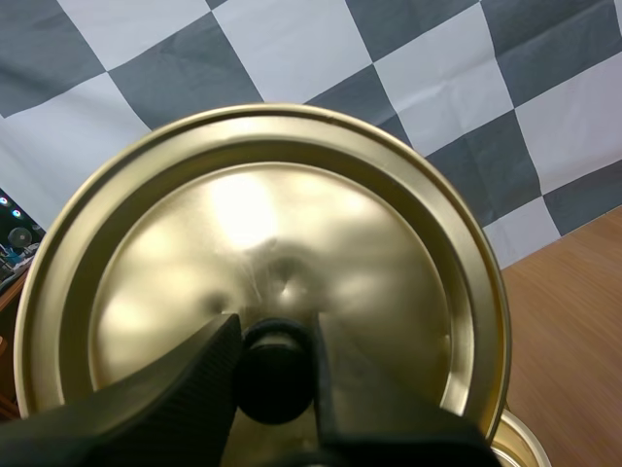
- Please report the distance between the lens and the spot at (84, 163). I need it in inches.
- Approximately 20.6 in
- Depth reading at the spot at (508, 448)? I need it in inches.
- Approximately 15.2 in
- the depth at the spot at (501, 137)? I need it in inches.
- Approximately 22.3 in
